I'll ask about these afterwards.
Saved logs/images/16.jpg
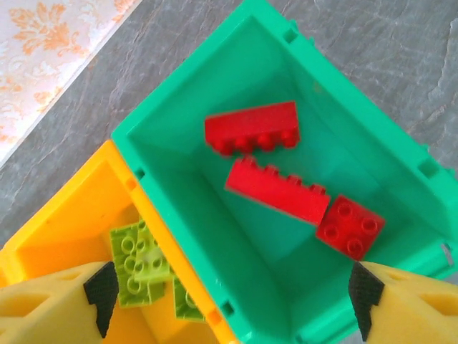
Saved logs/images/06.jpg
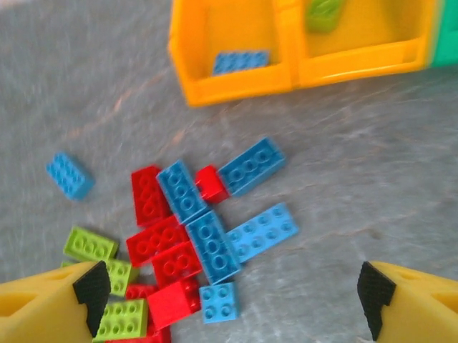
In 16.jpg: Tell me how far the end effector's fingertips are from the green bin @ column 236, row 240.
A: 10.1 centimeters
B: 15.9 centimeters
A
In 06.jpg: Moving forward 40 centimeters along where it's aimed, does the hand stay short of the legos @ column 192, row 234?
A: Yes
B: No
B
